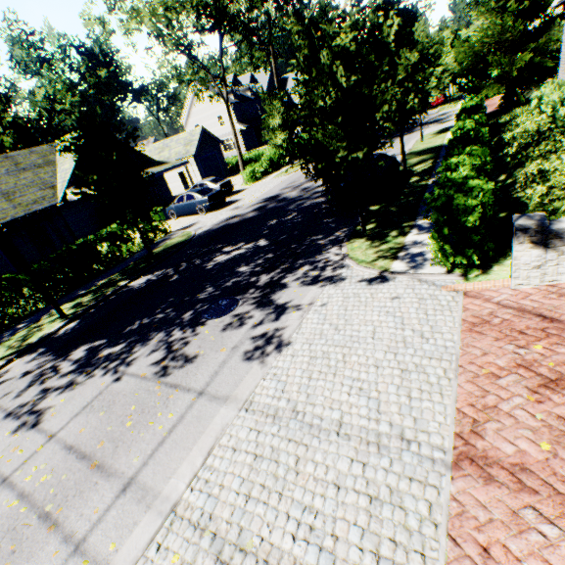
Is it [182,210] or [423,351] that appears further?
[182,210]

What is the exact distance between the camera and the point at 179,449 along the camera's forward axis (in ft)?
16.5

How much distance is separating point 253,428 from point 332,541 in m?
1.97

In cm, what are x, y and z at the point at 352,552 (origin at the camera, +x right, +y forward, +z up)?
(74, 323, -289)

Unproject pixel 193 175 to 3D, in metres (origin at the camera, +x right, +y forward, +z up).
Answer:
(-10.01, 35.66, 11.91)

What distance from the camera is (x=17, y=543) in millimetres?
4380

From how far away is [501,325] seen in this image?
5344 mm

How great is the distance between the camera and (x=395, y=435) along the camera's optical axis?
13.9 ft

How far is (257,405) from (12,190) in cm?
2669

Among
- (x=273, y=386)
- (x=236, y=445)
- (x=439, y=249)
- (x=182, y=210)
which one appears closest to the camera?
(x=236, y=445)

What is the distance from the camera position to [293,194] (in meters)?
19.3

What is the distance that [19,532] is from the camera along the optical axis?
4538 millimetres

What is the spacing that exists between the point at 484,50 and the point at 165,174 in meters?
31.5

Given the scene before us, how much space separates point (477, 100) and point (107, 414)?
24009mm

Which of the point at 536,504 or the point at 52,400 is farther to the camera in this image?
the point at 52,400

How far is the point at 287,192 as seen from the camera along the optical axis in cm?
2032

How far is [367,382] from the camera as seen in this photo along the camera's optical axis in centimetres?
514

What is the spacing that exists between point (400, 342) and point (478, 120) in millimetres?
12949

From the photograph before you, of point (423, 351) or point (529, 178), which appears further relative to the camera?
point (529, 178)

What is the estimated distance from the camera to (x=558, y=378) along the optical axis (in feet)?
13.6

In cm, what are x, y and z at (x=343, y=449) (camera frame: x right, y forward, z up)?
(84, 424, -232)

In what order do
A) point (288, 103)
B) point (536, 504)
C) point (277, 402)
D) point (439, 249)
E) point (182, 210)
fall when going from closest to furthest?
point (536, 504) → point (277, 402) → point (439, 249) → point (182, 210) → point (288, 103)

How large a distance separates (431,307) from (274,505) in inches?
183
